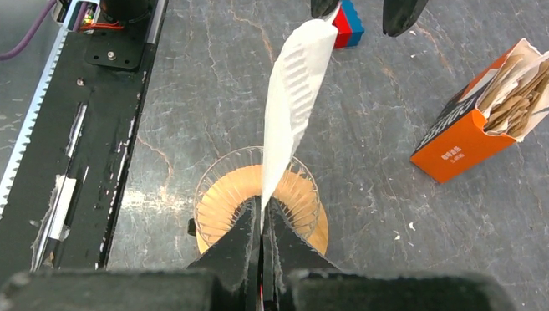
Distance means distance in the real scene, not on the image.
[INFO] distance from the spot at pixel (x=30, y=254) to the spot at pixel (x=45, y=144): 5.1 inches
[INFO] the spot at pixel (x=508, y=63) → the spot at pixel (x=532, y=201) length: 7.7 inches
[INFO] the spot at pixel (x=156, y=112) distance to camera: 18.1 inches
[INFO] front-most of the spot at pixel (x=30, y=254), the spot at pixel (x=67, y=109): The spot at pixel (x=30, y=254)
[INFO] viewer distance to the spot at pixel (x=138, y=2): 18.6 inches
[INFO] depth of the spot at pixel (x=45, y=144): 16.5 inches
